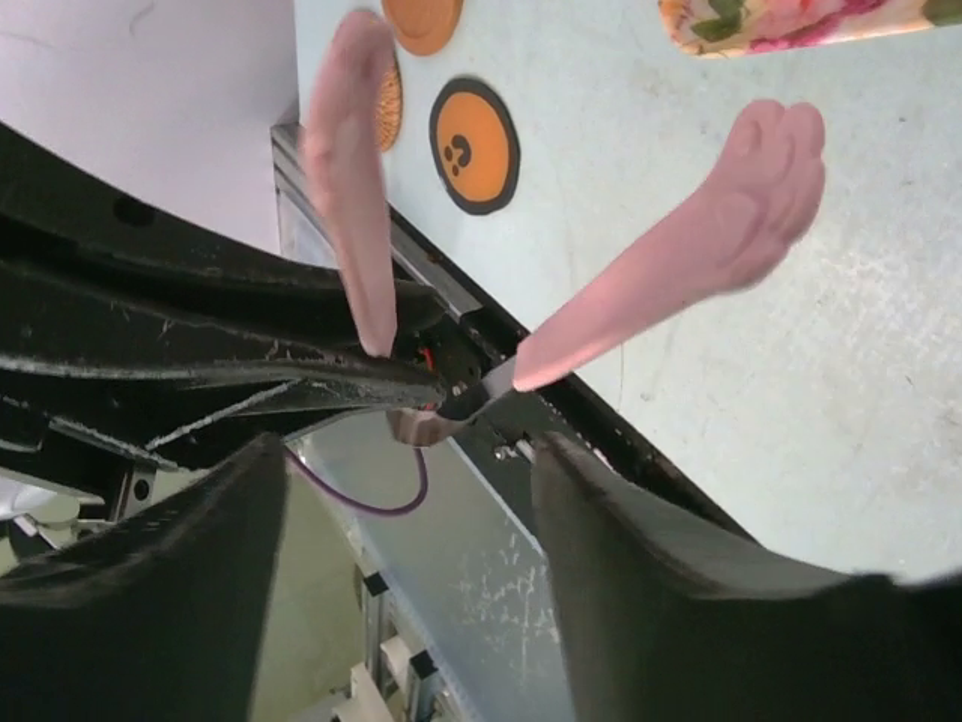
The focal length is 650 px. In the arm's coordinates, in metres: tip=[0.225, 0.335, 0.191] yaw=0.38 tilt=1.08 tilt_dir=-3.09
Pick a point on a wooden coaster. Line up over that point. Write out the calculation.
Wooden coaster: at (417, 29)
Spot straight below the gripper: (873, 264)
Offset right in the picture ≈ -0.293 m
Offset up in the picture ≈ 0.046 m
Picture right, in the arm's axes = (cos(yaw), sin(yaw)) = (cos(0.38), sin(0.38)) = (0.929, 0.371)
Picture up, in the arm's axes = (-sin(yaw), cos(yaw)) = (-0.371, 0.929)
Move = offset right * picture right + offset up * picture up = -0.293 * (0.929, 0.371) + 0.046 * (-0.371, 0.929) = (-0.289, -0.066) m
New position = tip + move = (0.225, 0.335) + (-0.289, -0.066) = (-0.064, 0.269) m
Length of the move = sqrt((-0.289)^2 + (-0.066)^2) = 0.296 m
Lined up already (within 0.02 m)? 0.296 >= 0.02, so no
